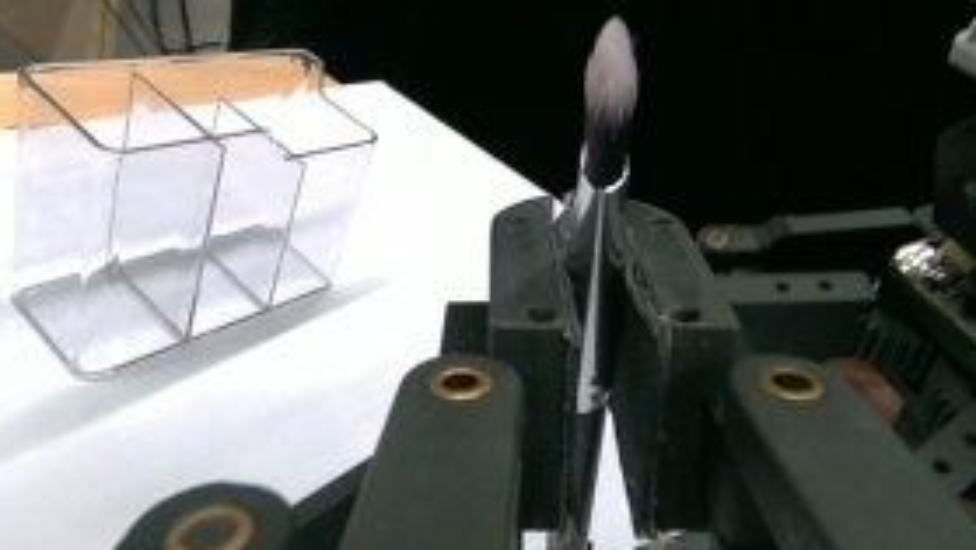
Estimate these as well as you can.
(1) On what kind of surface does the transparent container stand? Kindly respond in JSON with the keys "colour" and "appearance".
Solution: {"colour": "white", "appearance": "flat and plain"}
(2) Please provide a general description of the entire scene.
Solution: A dark robotic gripper holds a brush upright with its pale, soft bristles pointing upward. To the left, a clear, empty organizer with several compartments stands on a white surface. The background behind the gripper is largely black.
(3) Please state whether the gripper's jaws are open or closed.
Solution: The gripper's jaws are closed around an object.
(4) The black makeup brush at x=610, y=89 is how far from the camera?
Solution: Approx. 0.081m
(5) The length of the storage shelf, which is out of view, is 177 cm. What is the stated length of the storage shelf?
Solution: 177 cm
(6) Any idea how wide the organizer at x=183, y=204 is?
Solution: Approx. 0.134m
